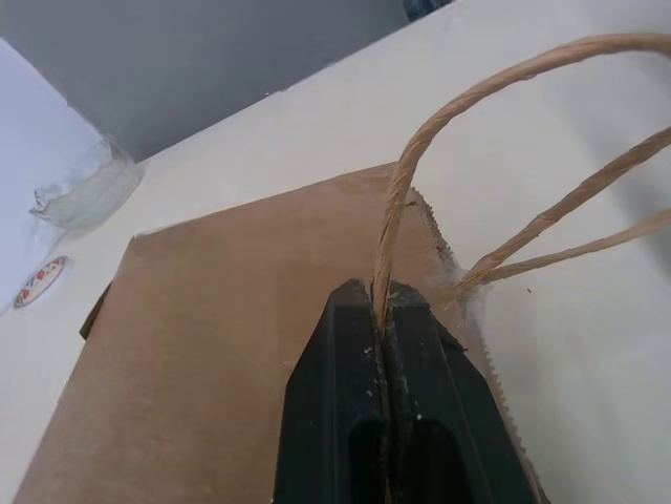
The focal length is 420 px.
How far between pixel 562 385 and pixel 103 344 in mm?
165

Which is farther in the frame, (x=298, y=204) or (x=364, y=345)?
(x=298, y=204)

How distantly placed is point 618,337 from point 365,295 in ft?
0.396

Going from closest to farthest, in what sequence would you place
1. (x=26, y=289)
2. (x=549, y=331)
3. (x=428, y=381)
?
(x=428, y=381) → (x=549, y=331) → (x=26, y=289)

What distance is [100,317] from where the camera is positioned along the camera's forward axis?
0.153 meters

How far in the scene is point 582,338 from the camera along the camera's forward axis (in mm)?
155

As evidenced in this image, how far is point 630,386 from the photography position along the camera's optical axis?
0.454ft

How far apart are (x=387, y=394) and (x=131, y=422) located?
9.5 centimetres

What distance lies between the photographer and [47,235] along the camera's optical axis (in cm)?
64.7

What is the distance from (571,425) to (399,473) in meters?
0.110

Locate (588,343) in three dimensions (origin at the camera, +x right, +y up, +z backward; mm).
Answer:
(96, -33, -153)

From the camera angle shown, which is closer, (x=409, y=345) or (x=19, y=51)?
(x=409, y=345)

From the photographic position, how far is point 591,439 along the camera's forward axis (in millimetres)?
135

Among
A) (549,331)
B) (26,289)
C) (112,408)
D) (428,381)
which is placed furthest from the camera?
(26,289)

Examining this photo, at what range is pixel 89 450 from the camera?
12.1 cm

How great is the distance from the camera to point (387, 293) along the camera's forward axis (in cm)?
8.2

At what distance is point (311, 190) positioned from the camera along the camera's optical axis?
0.524ft

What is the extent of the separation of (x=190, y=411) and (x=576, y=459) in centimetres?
12.4

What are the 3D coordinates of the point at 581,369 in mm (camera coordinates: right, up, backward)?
(91, -42, -150)

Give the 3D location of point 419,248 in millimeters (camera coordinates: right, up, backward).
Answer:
(24, 2, -117)

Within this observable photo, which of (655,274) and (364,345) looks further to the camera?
(655,274)

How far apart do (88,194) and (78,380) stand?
557 mm

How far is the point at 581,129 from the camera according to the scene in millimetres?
220
